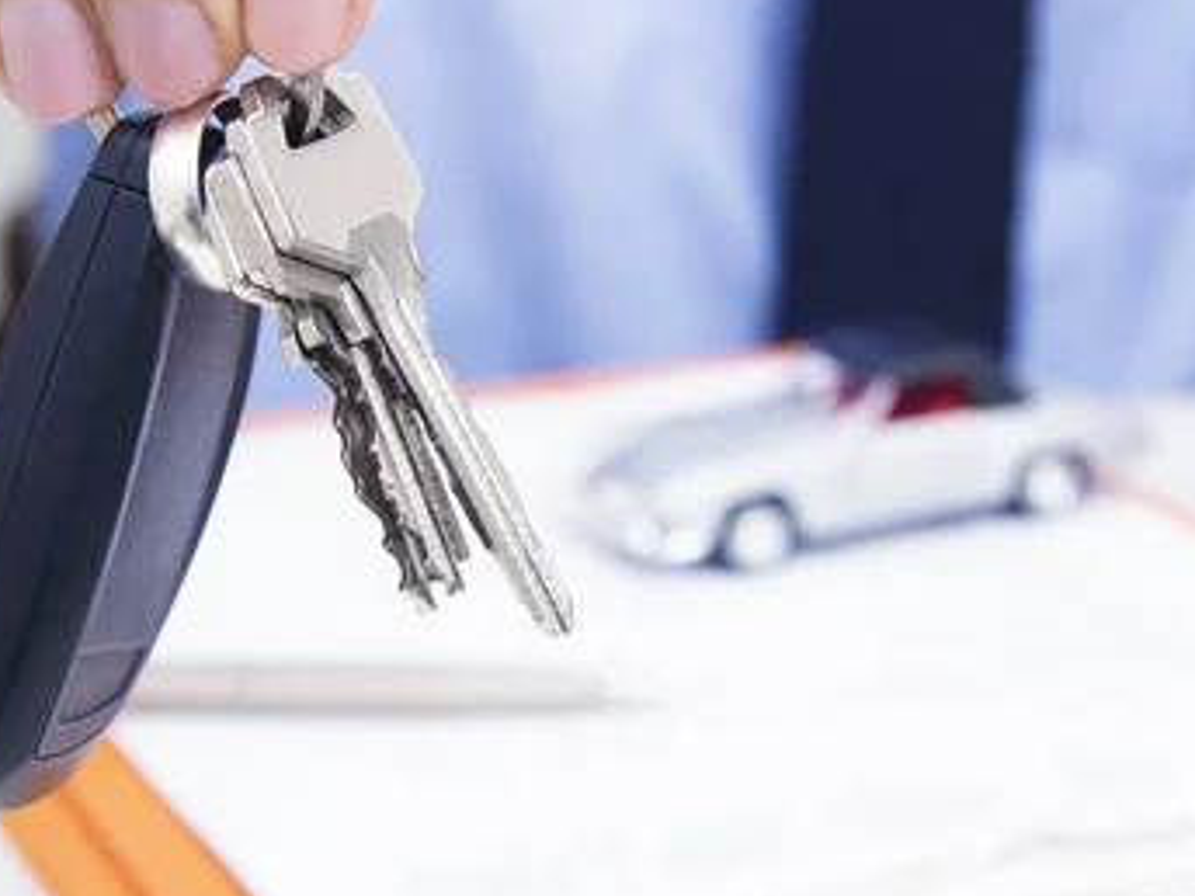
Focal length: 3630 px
Checking the car key fob @ x=78, y=498 against the silver toy car @ x=856, y=453, the farther from the camera turns out to be the silver toy car.
The overall length of the silver toy car @ x=856, y=453 works out to 3.8 inches.
The silver toy car @ x=856, y=453 has a width of 1.4 inches.
Along its longest axis, the silver key @ x=359, y=321 measures 2.8 inches.
In the depth comparison of the silver key @ x=359, y=321 and the white paper document, the closer one is the silver key.
